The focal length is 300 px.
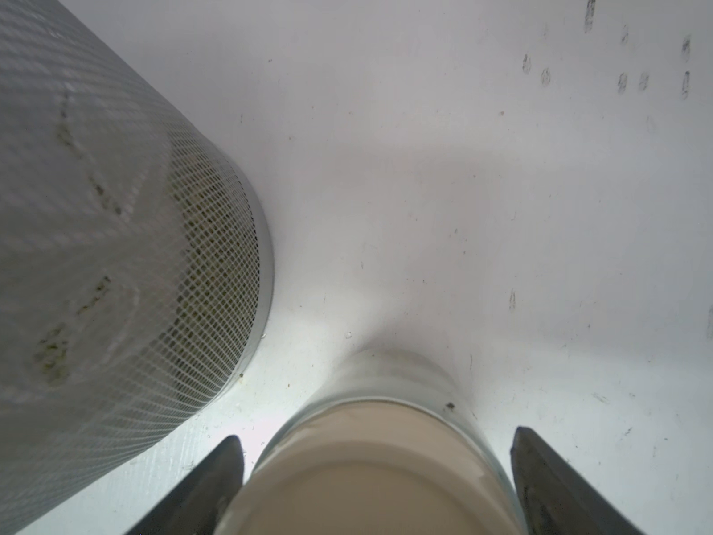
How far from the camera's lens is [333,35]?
0.205 meters

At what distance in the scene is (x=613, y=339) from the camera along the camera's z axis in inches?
6.49

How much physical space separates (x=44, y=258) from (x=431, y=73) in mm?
206

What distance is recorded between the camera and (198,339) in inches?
4.95

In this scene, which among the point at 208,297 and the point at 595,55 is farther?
the point at 595,55

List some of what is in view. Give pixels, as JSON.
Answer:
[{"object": "jar", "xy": [372, 472]}]

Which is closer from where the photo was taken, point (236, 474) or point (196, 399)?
point (236, 474)

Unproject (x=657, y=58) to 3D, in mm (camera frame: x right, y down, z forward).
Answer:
(173, -113, 176)

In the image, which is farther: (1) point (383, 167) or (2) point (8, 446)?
(1) point (383, 167)

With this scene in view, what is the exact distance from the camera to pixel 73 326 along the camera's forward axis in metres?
0.078

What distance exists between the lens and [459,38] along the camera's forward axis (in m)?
0.194

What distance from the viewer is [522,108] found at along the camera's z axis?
0.604 ft

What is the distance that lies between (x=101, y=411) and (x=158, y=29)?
0.250 metres

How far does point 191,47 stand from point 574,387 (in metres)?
0.322

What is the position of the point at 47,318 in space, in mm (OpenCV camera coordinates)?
(-75, 12, 72)

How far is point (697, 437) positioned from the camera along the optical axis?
0.154 m

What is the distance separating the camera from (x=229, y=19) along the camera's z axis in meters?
0.216

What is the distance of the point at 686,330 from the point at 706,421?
45mm
